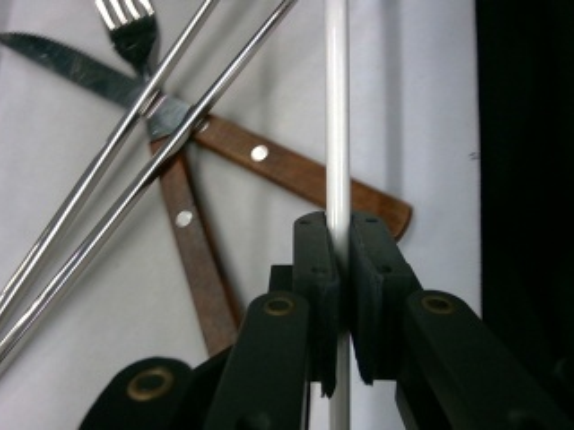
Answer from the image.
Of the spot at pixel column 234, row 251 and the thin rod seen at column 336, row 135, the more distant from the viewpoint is the spot at pixel column 234, row 251.
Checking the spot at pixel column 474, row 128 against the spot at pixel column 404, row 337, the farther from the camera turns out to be the spot at pixel column 474, row 128.
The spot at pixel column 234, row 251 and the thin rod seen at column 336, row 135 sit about 79 millimetres from each other.
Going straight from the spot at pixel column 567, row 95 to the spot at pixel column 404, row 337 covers 203 millimetres.
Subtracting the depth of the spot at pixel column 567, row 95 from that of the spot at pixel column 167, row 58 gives -35 millimetres.
